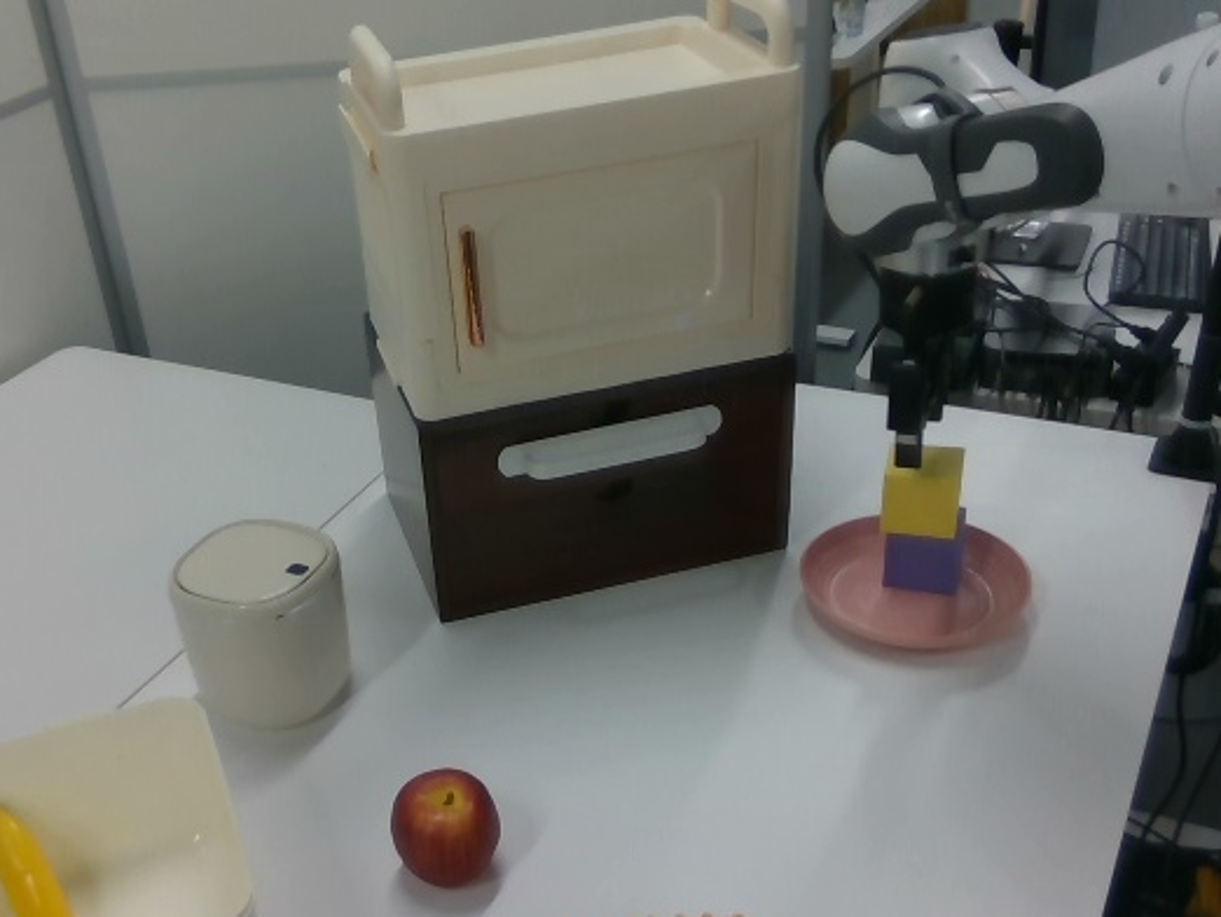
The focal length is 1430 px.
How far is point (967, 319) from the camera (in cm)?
115.6
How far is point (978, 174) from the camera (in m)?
0.888
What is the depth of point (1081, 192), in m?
0.834
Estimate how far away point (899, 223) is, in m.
0.976
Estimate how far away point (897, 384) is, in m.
1.151
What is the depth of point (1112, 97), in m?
0.811
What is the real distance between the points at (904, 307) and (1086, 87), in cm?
33.5
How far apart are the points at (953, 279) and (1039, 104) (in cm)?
29.8
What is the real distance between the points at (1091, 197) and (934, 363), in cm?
34.8
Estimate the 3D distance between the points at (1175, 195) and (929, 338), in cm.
35.5
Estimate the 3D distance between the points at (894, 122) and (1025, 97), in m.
0.103
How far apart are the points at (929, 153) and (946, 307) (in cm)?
24.1
